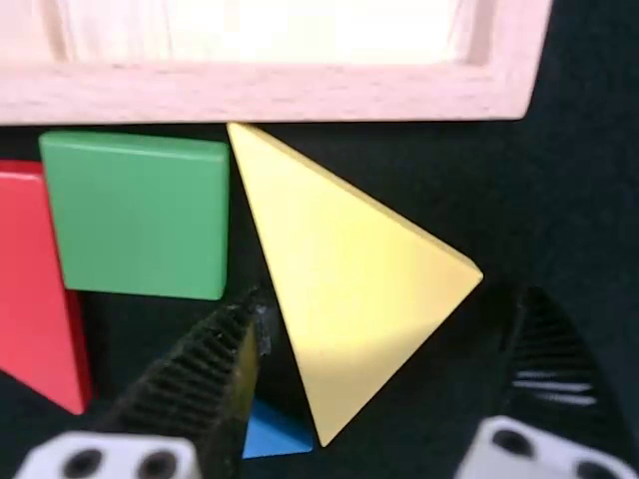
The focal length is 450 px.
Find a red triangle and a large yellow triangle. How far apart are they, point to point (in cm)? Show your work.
Red triangle: at (35, 289), depth: about 10.5 cm
Large yellow triangle: at (339, 289), depth: about 10.9 cm
Offset in the image plane: about 7.0 cm
Depth offset = 10.9 - 10.5 = 0.4 cm
Distance = sqrt(offset in the image plane^2 + depth offset^2) = sqrt(7.0^2 + 0.4^2) = 7.0 cm
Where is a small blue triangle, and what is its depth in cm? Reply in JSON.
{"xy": [275, 433], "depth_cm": 12.7}
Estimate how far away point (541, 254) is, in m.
0.12
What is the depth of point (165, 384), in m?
0.09
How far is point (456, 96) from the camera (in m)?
0.09
